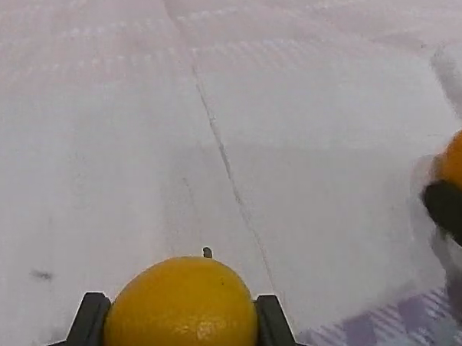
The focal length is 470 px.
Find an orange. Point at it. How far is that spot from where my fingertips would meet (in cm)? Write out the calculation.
Where the fingertips would meet: pixel (176, 306), depth ≈ 13.1 cm
Orange: pixel (182, 324), depth ≈ 9.5 cm
Forward = object depth − fingertip depth = 9.5 − 13.1 = -3.6 cm
Right of the fingertips ≈ 0.1 cm
Down from the fingertips ≈ -0.6 cm
Straight-line distance = √(forward² + right² + down²) = √((-3.6)² + 0.1² + (-0.6)²) = 3.7 cm
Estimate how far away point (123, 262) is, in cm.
15.9
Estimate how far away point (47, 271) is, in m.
0.155
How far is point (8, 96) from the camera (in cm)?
18.5
